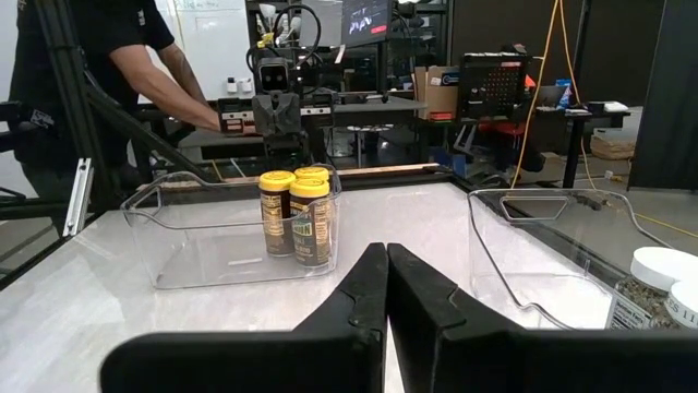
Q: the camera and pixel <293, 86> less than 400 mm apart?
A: No.
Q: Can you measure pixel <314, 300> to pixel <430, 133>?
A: 2372 mm.
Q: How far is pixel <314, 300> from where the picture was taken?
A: 397 mm.
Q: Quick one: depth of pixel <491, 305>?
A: 378 mm.
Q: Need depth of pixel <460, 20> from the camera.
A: 2506 mm.
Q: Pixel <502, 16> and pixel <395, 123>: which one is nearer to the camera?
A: Pixel <395, 123>.
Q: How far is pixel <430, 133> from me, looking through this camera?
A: 2615 mm.
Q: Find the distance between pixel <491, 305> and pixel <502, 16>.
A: 2700 mm.
